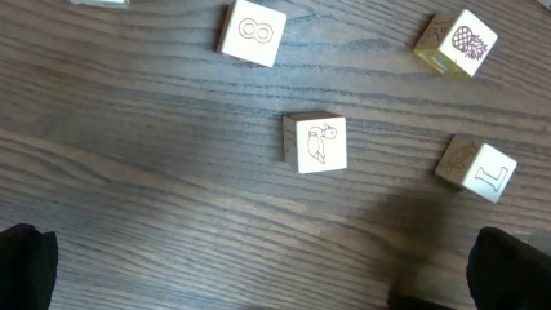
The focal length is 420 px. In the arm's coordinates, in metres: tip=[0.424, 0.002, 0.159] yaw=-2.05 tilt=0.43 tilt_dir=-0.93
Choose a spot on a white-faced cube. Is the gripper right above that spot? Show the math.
White-faced cube: pixel (314, 131)
Spot straight below the gripper: (193, 137)
Offset right in the image ≈ 0.066 m
Offset up in the image ≈ 0.007 m
Image right, in the arm's axes = (cos(yaw), sin(yaw)) = (cos(-2.05), sin(-2.05)) = (-0.461, -0.887)
Image up, in the arm's axes = (-sin(yaw), cos(yaw)) = (0.887, -0.461)
Move = offset right × image right + offset up × image up = 0.066 × (-0.461, -0.887) + 0.007 × (0.887, -0.461) = (-0.024, -0.062) m
New position = tip + move = (0.424, 0.002) + (-0.024, -0.062) = (0.400, -0.060) m
Length of the move = √((-0.024)² + (-0.062)²) = 0.066 m
Lined up (within 0.02 m)? 0.066 ≥ 0.02, so no
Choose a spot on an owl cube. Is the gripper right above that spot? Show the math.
Owl cube: pixel (457, 41)
Spot straight below the gripper: (193, 137)
Offset right in the image ≈ 0.155 m
Offset up in the image ≈ 0.059 m
Image right, in the arm's axes = (cos(yaw), sin(yaw)) = (cos(-2.05), sin(-2.05)) = (-0.461, -0.887)
Image up, in the arm's axes = (-sin(yaw), cos(yaw)) = (0.887, -0.461)
Move = offset right × image right + offset up × image up = 0.155 × (-0.461, -0.887) + 0.059 × (0.887, -0.461) = (-0.019, -0.165) m
New position = tip + move = (0.424, 0.002) + (-0.019, -0.165) = (0.405, -0.163) m
Length of the move = √((-0.019)² + (-0.165)²) = 0.166 m
Lined up (within 0.02 m)? 0.166 ≥ 0.02, so no
